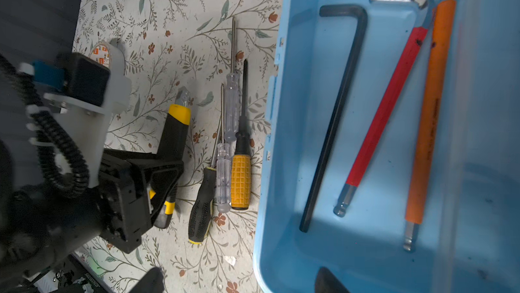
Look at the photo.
(1) A crop window is centered on the screwdriver at (241,167). To re-center it on the orange-sleeved hex key at (444,18), which way should it slide, right or left? Answer in JSON.
Solution: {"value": "right"}
(2) If the picture were mirrored vertically, on which side of the orange-sleeved hex key at (444,18) would the screwdriver at (241,167) show up, right or left? Answer in JSON.
Solution: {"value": "left"}
(3) Trimming the picture strip by strip from its top, does the screwdriver at (241,167) survive longer than the orange-sleeved hex key at (444,18)? Answer in JSON.
Solution: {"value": "yes"}
(4) If the photo were read like a map with north at the top, which of the screwdriver at (241,167) or the orange-sleeved hex key at (444,18) would be further north? Answer in JSON.
Solution: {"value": "the orange-sleeved hex key"}
